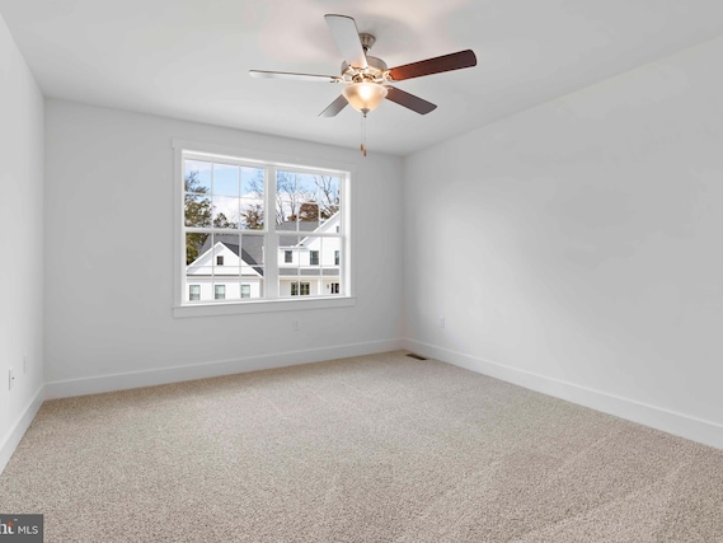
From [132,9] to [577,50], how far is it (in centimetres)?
264

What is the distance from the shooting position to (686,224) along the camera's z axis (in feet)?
8.71

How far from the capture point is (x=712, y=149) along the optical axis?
2.54 metres

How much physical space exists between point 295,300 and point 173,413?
69.5 inches

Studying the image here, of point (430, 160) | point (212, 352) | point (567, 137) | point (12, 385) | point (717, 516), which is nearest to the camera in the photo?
point (717, 516)

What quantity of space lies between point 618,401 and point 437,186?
273 centimetres

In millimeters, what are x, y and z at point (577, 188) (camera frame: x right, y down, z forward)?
(1715, -656, 3279)

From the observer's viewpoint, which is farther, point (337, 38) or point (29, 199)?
point (29, 199)

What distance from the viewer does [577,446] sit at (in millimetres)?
2527

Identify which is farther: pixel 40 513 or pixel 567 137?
pixel 567 137

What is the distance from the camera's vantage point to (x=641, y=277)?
9.49ft

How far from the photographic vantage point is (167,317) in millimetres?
3854

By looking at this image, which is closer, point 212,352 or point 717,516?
point 717,516

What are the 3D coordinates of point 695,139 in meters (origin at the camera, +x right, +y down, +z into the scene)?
(2.11, -0.83, 2.61)

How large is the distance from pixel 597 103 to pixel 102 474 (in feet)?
13.3

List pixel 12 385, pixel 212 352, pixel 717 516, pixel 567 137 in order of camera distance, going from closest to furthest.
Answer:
pixel 717 516 < pixel 12 385 < pixel 567 137 < pixel 212 352

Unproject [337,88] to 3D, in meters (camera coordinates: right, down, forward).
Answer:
(-0.18, -1.39, 3.15)

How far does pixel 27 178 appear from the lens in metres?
2.83

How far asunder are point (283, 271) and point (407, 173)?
77.4 inches

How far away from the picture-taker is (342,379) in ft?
13.0

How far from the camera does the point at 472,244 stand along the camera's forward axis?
4264 mm

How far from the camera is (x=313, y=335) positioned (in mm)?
4641

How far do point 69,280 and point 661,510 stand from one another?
4243mm
